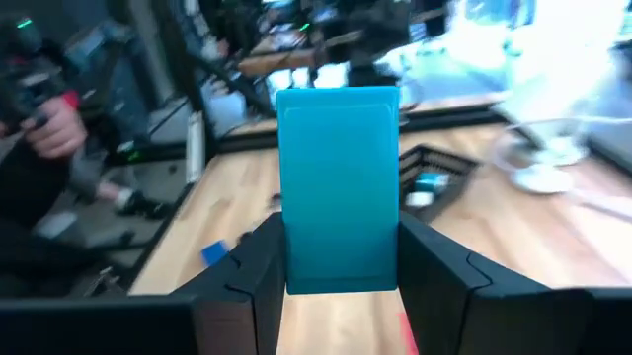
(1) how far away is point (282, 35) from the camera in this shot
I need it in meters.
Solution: 1.933 m
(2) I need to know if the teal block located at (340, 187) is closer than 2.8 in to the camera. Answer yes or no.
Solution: no
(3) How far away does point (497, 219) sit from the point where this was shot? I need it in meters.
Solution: 0.448 m
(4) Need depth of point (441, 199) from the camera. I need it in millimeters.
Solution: 450 mm
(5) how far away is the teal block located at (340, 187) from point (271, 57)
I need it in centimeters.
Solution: 168.7 cm
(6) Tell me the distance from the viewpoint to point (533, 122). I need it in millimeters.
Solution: 494 mm
